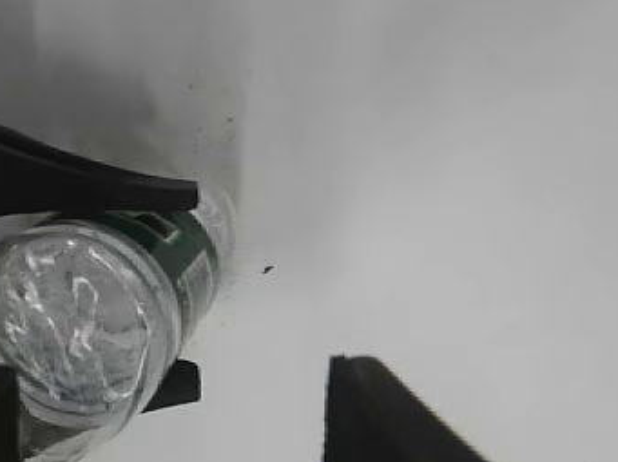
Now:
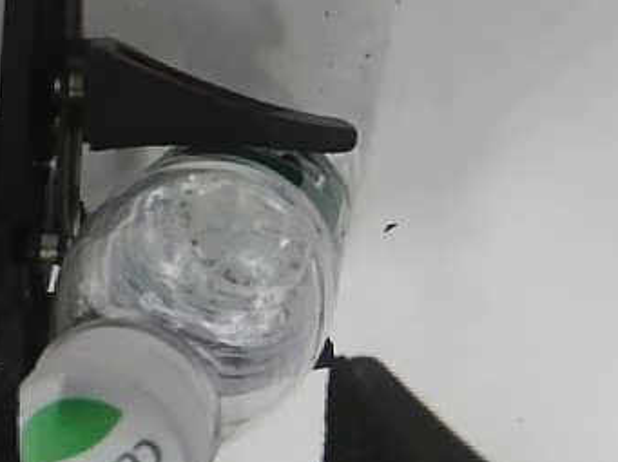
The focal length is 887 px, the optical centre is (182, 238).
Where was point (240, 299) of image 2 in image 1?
[79, 342]
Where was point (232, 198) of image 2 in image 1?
[73, 255]
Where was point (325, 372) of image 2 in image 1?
[225, 407]
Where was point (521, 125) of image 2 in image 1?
[365, 175]
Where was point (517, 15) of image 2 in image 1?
[349, 79]
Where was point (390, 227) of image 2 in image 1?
[268, 269]
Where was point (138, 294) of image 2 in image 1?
out of view
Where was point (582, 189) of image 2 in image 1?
[426, 227]
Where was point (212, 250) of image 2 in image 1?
[55, 302]
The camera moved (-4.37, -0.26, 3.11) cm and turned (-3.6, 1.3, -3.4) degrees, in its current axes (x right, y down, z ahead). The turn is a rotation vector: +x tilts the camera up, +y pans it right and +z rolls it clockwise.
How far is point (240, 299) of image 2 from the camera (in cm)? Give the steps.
In image 1: (79, 342)
Lens distortion: small
With the camera's turn undone = (79, 342) rotated by (3.6, -1.3, 3.4) degrees = (55, 279)
Parallax in x = 55 - 240 = -185 px
Pixels from centre = 55 - 182 = -127 px
Depth = (focal length * move right - pixels from centre * move ahead) / parallax = (887 * (-4.37) - (-127) * 3.11) / (-185) = (-3876.19 - (-394.97)) / (-185) = -3481.22 / (-185) = 18.8 cm
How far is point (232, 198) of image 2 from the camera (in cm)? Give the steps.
In image 1: (73, 255)
Lens distortion: small
With the camera's turn undone = (73, 255) rotated by (3.6, -1.3, 3.4) degrees = (53, 192)
Parallax in x = 53 - 232 = -179 px
Pixels from centre = 53 - 182 = -129 px
Depth = (focal length * move right - pixels from centre * move ahead) / parallax = (887 * (-4.37) - (-129) * 3.11) / (-179) = (-3876.19 - (-401.19)) / (-179) = -3475 / (-179) = 19.4 cm
